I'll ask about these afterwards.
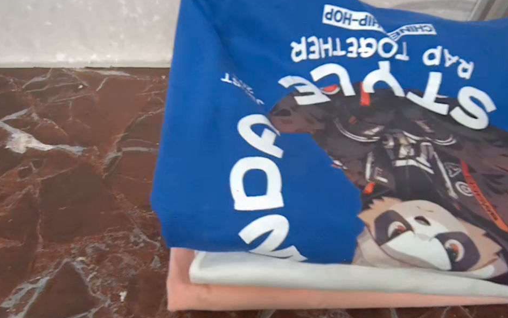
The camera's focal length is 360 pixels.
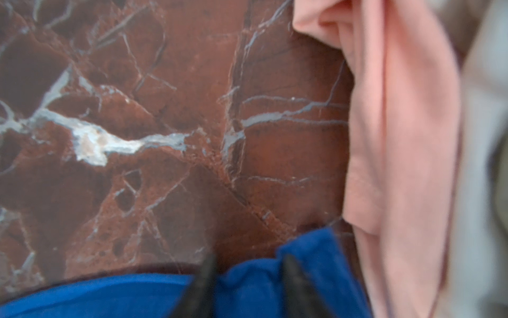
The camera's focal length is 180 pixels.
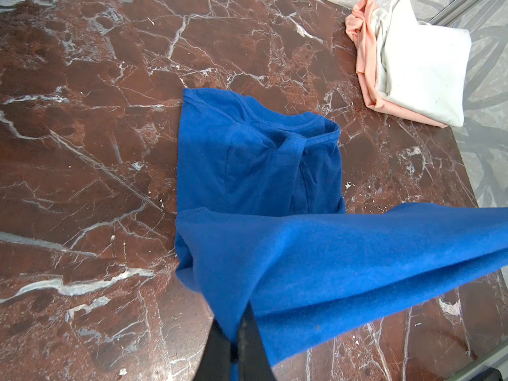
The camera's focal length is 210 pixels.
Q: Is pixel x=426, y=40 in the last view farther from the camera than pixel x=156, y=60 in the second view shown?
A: Yes
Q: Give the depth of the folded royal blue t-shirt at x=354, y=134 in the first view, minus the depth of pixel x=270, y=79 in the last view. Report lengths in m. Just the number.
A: -0.119
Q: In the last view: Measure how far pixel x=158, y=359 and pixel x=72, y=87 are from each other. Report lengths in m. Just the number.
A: 0.293
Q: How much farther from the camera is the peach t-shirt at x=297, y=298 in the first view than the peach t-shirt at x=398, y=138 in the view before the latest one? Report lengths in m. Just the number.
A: 0.154
